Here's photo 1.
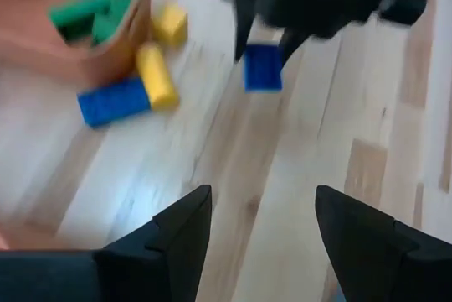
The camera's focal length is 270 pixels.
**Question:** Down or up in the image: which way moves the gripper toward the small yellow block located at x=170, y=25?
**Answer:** Up

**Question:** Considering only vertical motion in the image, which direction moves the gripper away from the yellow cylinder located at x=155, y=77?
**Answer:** Down

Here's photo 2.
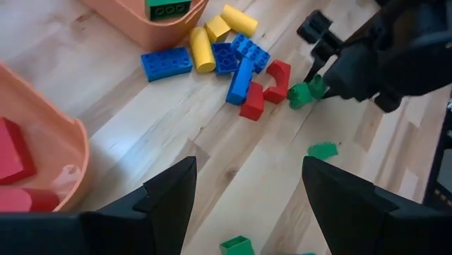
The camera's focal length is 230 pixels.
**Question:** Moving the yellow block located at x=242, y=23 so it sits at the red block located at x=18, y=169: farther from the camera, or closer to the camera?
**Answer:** Closer

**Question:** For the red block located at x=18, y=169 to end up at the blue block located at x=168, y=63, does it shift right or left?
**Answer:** Right

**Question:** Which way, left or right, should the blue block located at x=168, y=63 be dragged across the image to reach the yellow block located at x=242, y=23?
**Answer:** Right

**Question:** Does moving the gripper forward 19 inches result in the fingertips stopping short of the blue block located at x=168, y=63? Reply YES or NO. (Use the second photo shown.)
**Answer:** NO

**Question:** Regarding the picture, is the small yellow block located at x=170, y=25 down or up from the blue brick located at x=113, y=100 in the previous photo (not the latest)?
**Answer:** Up

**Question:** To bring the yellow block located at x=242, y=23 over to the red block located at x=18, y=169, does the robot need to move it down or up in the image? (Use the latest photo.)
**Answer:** Down

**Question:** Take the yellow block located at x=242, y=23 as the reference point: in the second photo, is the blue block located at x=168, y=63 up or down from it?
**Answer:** Down

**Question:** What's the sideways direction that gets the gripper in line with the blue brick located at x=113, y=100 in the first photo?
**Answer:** Left

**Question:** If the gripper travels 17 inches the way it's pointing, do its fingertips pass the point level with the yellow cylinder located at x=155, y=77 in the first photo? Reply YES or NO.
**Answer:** YES

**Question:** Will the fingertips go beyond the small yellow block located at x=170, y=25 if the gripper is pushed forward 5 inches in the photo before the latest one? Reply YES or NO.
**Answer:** NO

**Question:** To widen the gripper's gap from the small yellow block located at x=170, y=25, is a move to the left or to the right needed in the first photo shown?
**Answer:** Right

